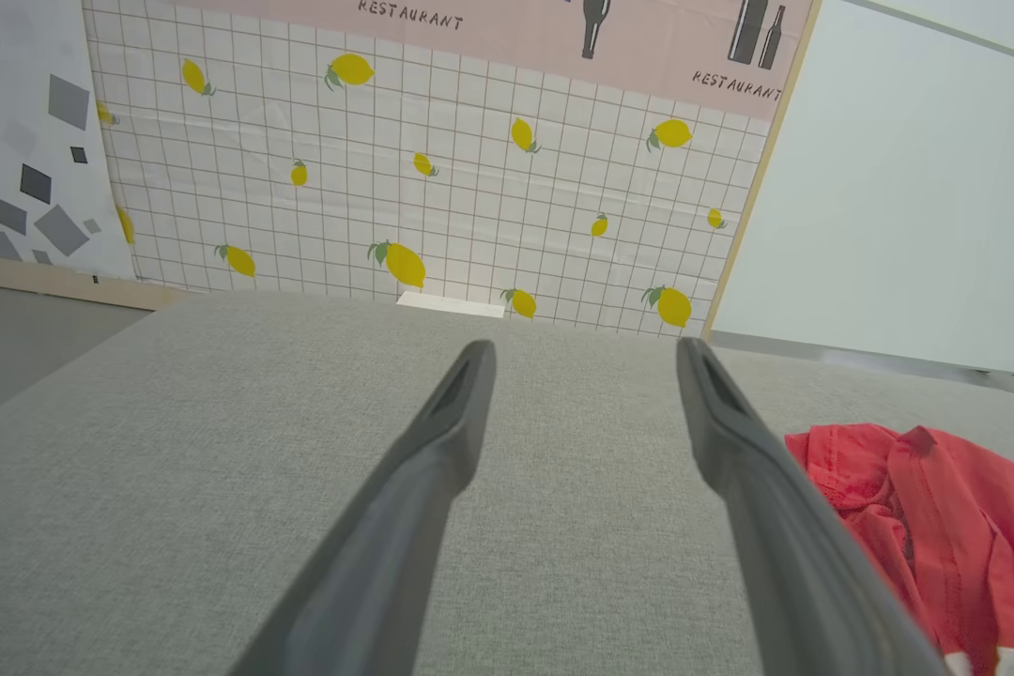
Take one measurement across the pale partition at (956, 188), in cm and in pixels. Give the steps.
Real size ≈ 76.1 cm
Opposite edges: (899, 355), (1003, 54)
Apparent size = √((1003 - 899)² + (355 - 54)²) = 318 px
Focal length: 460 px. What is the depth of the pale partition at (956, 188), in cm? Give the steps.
Distance from the camera = focal length · real size / apparent size = 460 · 76.1 / 318 = 110.1 cm
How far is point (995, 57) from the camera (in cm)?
94.8
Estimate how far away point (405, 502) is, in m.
0.068
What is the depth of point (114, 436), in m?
0.268
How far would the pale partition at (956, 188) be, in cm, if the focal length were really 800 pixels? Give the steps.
Distance from the camera = focal length · real size / apparent size = 800 · 76.1 / 318 = 191.4 cm
